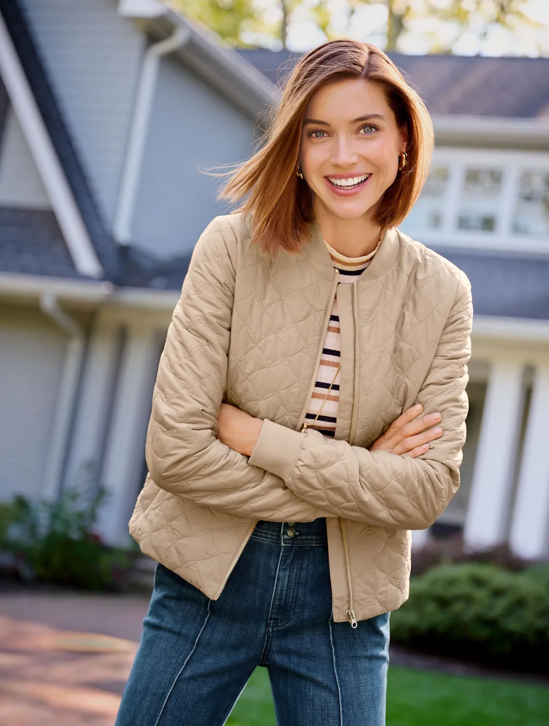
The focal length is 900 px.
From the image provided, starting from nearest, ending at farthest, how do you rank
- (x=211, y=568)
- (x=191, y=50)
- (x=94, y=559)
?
(x=211, y=568) → (x=94, y=559) → (x=191, y=50)

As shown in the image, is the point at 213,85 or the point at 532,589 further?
the point at 213,85

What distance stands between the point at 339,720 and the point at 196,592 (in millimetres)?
432

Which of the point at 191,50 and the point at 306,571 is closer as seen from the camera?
the point at 306,571

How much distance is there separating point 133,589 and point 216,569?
766 cm

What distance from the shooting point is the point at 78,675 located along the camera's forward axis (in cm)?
581

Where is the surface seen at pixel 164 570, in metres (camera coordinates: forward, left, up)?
(2.17, 0.26, -0.50)

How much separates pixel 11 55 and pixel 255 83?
3.48 metres

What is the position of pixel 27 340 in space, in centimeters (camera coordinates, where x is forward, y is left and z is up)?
(1057, 289, 27)

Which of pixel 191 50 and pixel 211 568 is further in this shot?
pixel 191 50

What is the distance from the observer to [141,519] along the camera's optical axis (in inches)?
85.9

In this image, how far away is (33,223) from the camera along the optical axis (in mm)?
9992

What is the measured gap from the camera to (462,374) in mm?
2258

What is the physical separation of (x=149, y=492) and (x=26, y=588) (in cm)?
718

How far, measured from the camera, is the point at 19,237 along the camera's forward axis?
992cm

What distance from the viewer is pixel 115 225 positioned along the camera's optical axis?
409 inches

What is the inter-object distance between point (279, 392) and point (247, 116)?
37.2 ft

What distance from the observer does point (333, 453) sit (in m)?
2.10

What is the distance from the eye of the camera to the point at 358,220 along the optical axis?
2.25 metres

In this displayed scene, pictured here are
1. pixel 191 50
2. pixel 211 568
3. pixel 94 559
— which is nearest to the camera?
pixel 211 568

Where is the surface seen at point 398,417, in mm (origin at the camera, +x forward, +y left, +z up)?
(2207, -304, -134)

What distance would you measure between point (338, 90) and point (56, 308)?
8062 mm

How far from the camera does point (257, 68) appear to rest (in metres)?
14.3
